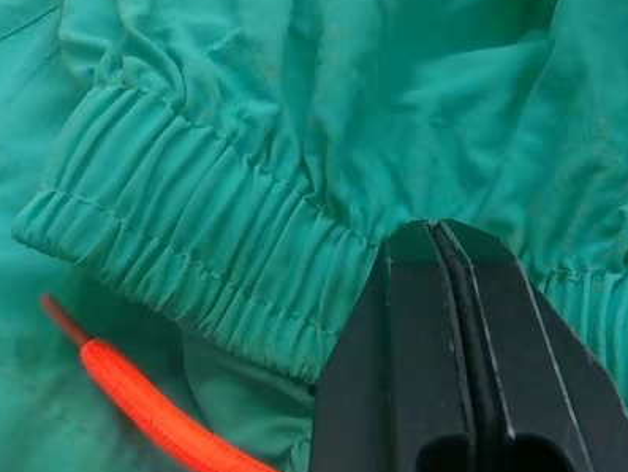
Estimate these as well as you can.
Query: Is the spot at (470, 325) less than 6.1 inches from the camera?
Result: yes
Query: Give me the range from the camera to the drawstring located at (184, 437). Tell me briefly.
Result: That's 3.1 inches.
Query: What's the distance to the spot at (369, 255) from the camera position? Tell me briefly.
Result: I'd say 3.7 inches.
